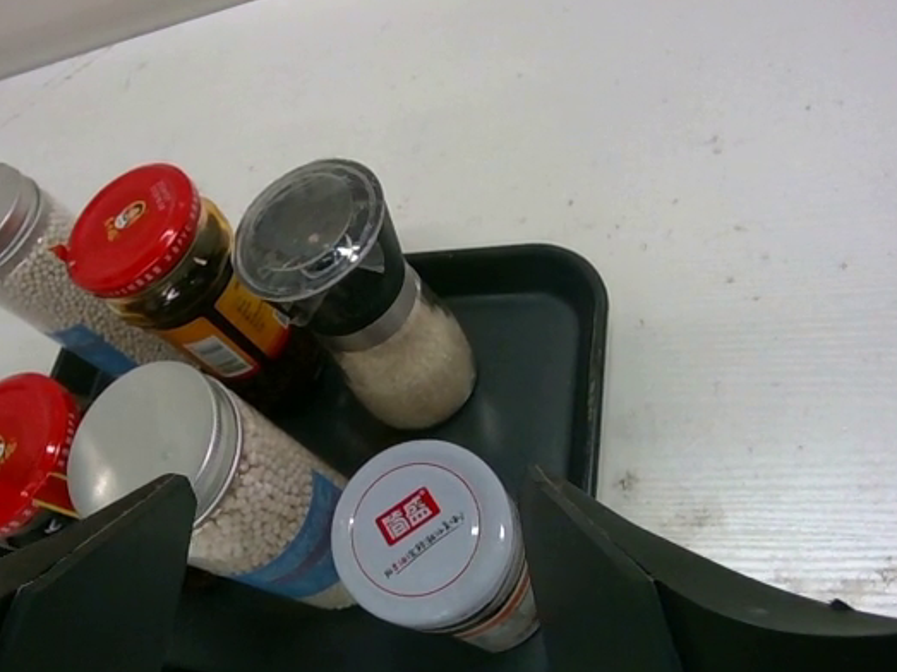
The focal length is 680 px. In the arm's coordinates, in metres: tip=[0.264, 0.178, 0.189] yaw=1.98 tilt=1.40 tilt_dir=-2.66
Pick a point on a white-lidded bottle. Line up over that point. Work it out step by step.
White-lidded bottle: at (426, 515)
Where the gripper would land: (457, 568)
Gap right in the picture ~ -0.009 m
Gap up in the picture ~ 0.018 m
Picture right, in the arm's axes = (cos(yaw), sin(yaw)) = (cos(1.98), sin(1.98)) = (-0.398, 0.917)
Picture up, in the arm's axes = (-sin(yaw), cos(yaw)) = (-0.917, -0.398)
Move = gap right * picture right + gap up * picture up = -0.009 * (-0.398, 0.917) + 0.018 * (-0.917, -0.398) = (-0.013, -0.015) m
Target = tip + move = (0.264, 0.178) + (-0.013, -0.015) = (0.251, 0.163) m
Length of the move = sqrt((-0.013)**2 + (-0.015)**2) = 0.01985 m
Lined up before moving (within 0.02 m)? 0.01985 < 0.02, so yes
